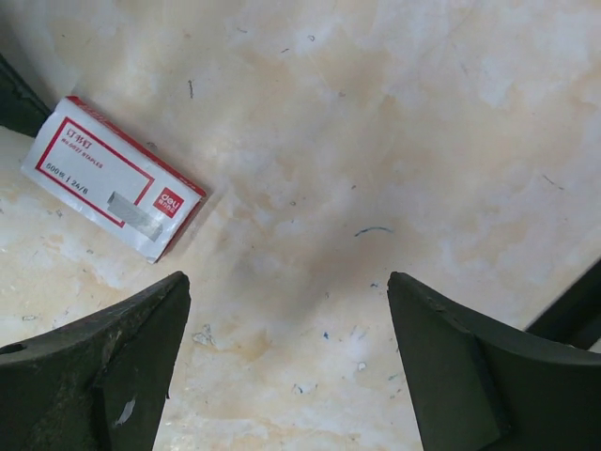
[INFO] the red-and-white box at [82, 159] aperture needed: 3.9 cm.
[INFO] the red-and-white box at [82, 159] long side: 6.9 cm.
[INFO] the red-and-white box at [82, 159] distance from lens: 15.5 cm.
